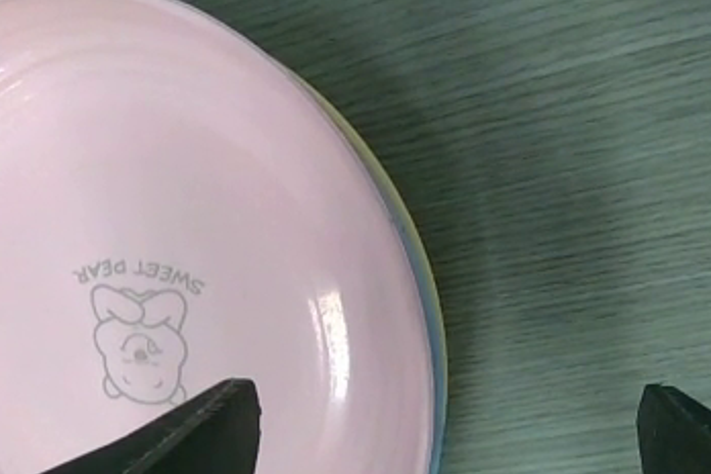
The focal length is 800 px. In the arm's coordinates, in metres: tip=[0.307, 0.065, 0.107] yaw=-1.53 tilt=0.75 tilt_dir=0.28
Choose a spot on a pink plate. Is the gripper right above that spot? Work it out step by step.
Pink plate: pixel (95, 213)
Spot straight below the gripper: (516, 323)
Error right in the image ≈ -0.118 m
Error up in the image ≈ 0.032 m
Image right, in the arm's axes = (cos(yaw), sin(yaw)) = (cos(-1.53), sin(-1.53)) = (0.041, -0.999)
Image up, in the arm's axes = (-sin(yaw), cos(yaw)) = (0.999, 0.041)
Move = error right × image right + error up × image up = -0.118 × (0.041, -0.999) + 0.032 × (0.999, 0.041) = (0.027, 0.119) m
New position = tip + move = (0.307, 0.065) + (0.027, 0.119) = (0.334, 0.184) m
Length of the move = √(0.027² + 0.119²) = 0.122 m
Lined up (within 0.02 m)? 0.122 ≥ 0.02, so no
